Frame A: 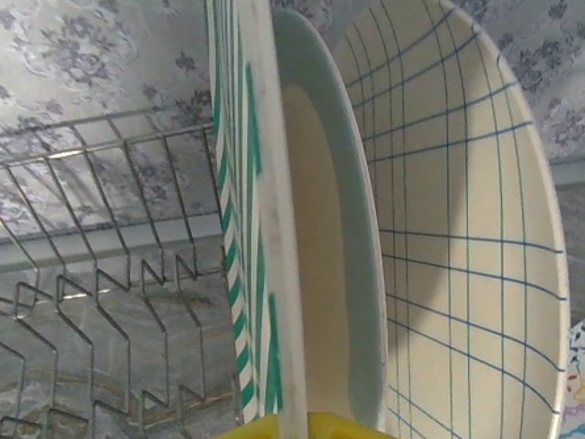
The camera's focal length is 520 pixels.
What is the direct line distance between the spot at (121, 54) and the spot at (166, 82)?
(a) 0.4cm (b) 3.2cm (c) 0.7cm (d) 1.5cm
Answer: (b)
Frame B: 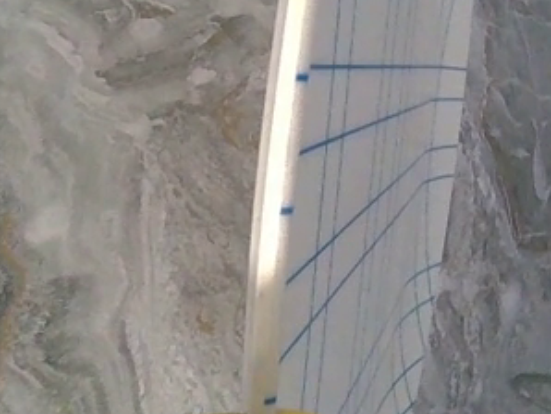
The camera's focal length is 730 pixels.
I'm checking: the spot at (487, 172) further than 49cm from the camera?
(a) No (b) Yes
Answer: (a)
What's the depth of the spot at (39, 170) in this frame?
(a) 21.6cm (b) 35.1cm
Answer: (a)
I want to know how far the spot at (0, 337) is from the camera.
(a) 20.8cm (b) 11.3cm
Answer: (a)
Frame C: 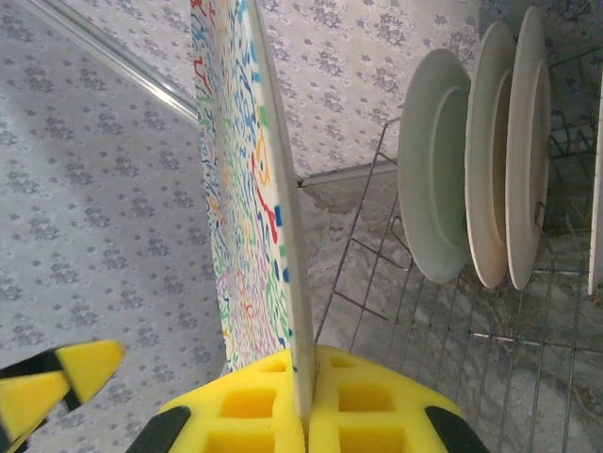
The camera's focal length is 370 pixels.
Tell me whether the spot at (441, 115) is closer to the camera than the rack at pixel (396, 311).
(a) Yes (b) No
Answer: (a)
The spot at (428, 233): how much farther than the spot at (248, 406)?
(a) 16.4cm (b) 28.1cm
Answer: (b)
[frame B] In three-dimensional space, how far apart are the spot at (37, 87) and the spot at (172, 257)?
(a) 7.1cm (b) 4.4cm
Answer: (a)
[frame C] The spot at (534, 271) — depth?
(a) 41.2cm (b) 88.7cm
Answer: (a)
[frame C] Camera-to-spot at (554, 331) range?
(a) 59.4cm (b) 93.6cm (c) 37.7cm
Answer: (c)
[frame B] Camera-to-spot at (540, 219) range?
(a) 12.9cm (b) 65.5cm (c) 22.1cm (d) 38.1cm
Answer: (d)
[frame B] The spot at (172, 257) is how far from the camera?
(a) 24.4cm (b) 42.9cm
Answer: (a)
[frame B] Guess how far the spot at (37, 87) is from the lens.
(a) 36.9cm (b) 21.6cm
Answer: (b)
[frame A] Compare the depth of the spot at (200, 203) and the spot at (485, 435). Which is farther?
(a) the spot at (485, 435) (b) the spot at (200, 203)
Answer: (b)
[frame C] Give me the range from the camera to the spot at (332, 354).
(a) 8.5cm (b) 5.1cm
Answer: (a)
